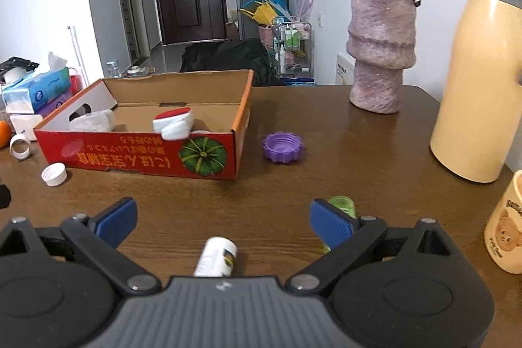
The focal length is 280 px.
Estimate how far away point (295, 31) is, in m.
1.749
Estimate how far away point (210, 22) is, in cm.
443.2
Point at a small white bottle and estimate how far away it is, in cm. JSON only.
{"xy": [217, 256], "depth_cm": 22.0}
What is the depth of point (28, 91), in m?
0.425
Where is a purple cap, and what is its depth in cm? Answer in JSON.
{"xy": [282, 147], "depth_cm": 37.2}
